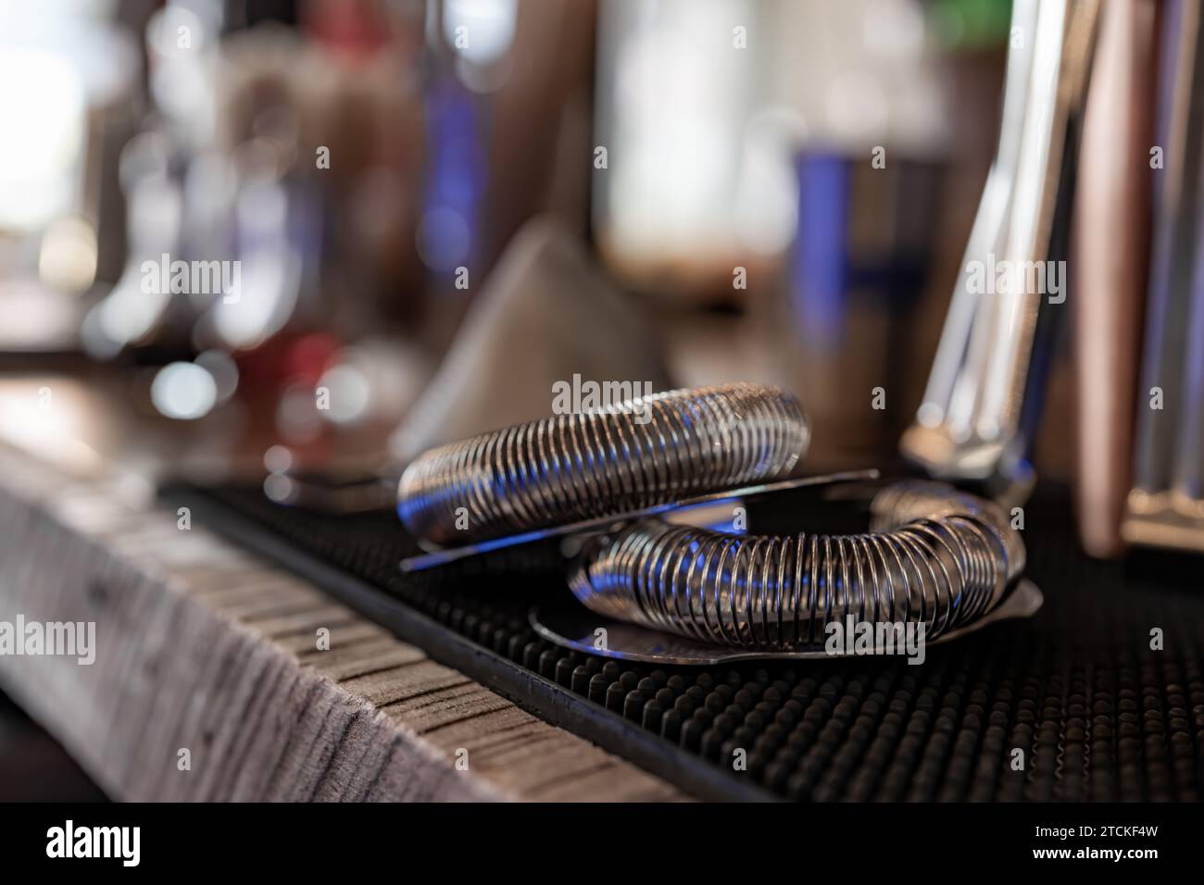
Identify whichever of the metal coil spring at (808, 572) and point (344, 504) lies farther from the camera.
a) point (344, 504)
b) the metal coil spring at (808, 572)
a

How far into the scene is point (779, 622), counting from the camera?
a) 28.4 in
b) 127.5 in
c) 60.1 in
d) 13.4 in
d

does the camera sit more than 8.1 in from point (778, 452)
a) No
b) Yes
b

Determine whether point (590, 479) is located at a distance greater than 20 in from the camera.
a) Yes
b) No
b

